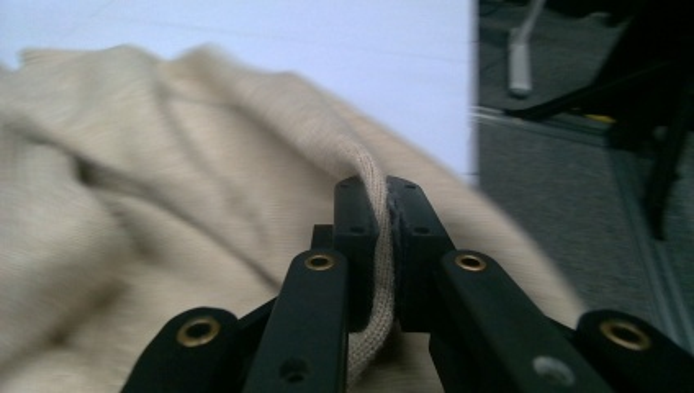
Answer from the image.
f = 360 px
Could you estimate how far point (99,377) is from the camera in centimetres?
10 cm
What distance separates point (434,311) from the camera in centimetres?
8 cm
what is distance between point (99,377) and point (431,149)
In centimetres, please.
16 cm
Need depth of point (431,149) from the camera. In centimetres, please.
18 cm
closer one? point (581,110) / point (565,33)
point (581,110)
